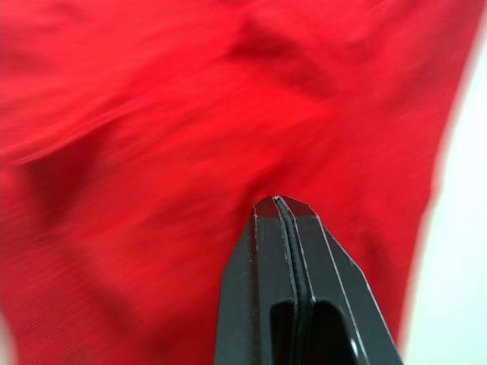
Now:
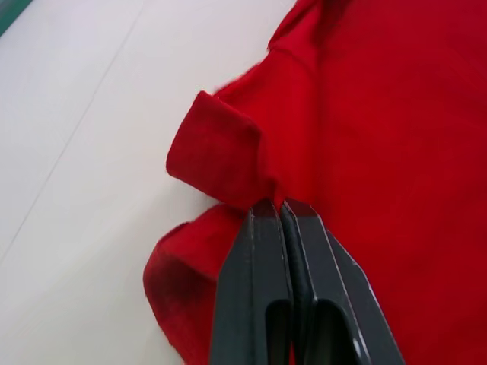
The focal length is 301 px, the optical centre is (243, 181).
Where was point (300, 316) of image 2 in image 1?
on the gripper
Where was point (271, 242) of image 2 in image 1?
on the gripper
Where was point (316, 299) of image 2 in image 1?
on the gripper
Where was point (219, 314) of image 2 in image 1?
on the gripper
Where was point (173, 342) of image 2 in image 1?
out of view
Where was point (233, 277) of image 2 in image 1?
on the gripper
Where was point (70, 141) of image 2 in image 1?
out of view
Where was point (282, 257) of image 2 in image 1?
on the gripper
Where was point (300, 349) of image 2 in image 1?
on the gripper
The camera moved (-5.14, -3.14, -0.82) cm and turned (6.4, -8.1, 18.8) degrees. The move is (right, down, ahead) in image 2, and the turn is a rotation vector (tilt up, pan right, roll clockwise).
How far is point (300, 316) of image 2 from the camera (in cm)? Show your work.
Same point in image 1: it moves with the camera, so can't triangulate
Estimated depth ≈ 6.0 cm
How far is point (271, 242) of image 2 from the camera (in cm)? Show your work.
Same point in image 1: it moves with the camera, so can't triangulate
Estimated depth ≈ 6.7 cm
